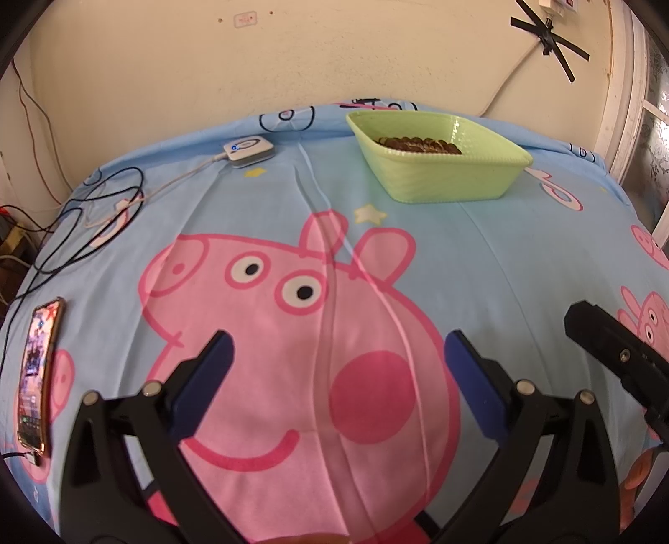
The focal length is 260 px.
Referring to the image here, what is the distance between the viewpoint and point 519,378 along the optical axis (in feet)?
0.353

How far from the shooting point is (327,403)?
0.112 metres

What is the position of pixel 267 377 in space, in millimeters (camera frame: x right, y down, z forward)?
(-36, 58, 122)

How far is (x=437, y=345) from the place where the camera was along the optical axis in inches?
5.08

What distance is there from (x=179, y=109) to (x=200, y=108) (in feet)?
0.131

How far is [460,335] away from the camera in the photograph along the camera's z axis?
9.6 cm

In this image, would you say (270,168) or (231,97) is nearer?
(270,168)

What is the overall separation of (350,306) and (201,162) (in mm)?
311

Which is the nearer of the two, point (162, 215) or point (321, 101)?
point (162, 215)

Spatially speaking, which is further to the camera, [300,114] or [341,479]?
[300,114]

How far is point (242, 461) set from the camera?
0.296ft

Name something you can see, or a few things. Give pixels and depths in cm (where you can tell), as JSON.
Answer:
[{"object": "light green plastic basket", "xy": [443, 179], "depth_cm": 19.3}, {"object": "phone", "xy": [37, 381]}, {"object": "blue cartoon-pig sheet", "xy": [259, 218], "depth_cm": 21.4}]

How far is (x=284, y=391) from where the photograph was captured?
11.7 centimetres

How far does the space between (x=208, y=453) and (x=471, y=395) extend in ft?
0.403

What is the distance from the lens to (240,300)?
0.511 ft

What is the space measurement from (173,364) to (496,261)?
230mm

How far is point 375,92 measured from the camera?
0.327 metres

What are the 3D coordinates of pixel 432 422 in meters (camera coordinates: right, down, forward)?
(0.045, 0.075, 0.101)
